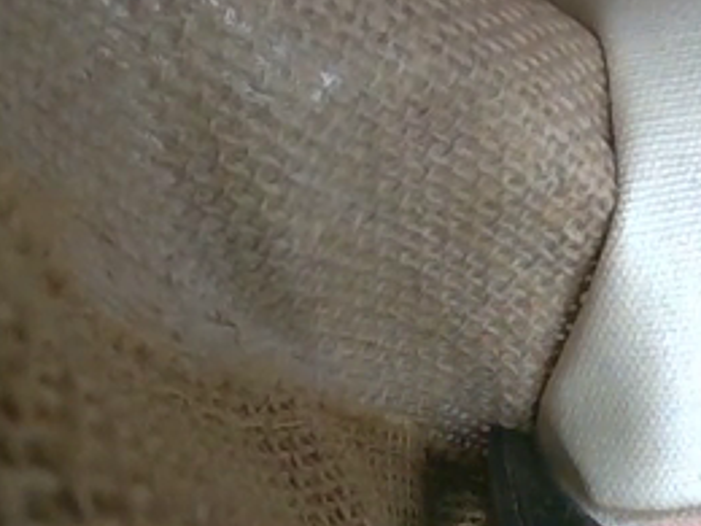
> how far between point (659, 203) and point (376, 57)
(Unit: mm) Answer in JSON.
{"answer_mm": 42}
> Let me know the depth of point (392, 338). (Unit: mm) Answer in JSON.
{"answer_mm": 136}
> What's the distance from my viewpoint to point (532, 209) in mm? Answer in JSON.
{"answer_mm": 137}
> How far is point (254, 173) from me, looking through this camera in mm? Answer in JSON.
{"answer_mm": 126}
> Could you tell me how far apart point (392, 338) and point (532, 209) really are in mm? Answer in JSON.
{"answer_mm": 25}
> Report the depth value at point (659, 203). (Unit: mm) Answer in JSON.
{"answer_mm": 138}
